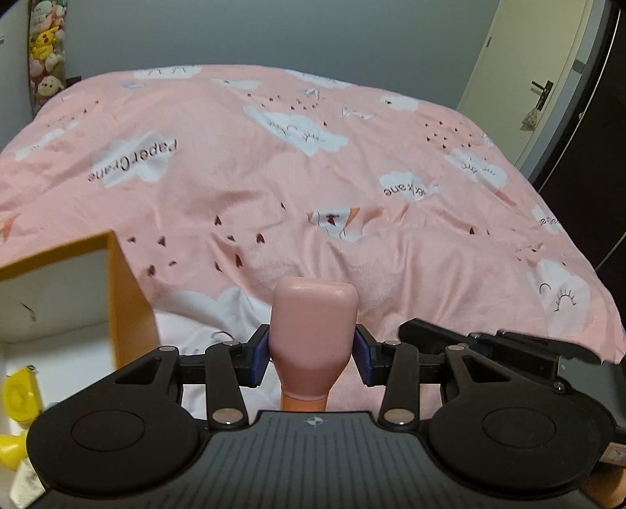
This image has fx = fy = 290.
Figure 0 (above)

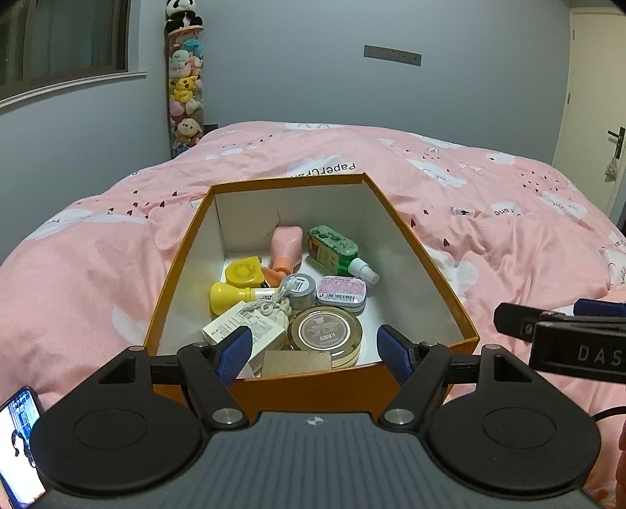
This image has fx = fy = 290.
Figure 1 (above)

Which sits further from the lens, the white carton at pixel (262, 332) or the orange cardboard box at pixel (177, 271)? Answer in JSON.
{"value": "white carton"}
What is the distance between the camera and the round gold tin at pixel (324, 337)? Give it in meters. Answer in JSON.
{"value_m": 0.265}
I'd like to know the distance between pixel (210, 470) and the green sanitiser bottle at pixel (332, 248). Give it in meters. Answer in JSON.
{"value_m": 0.325}
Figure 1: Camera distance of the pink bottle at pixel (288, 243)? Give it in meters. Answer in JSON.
{"value_m": 0.371}
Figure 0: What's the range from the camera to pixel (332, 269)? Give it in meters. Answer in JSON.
{"value_m": 0.306}
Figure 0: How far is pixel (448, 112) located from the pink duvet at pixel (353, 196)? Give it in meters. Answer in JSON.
{"value_m": 0.729}
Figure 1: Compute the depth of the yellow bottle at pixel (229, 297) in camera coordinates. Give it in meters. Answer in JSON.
{"value_m": 0.306}
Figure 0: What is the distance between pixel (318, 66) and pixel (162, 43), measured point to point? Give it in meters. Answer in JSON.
{"value_m": 1.017}
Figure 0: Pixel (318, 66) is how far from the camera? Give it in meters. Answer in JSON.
{"value_m": 1.608}
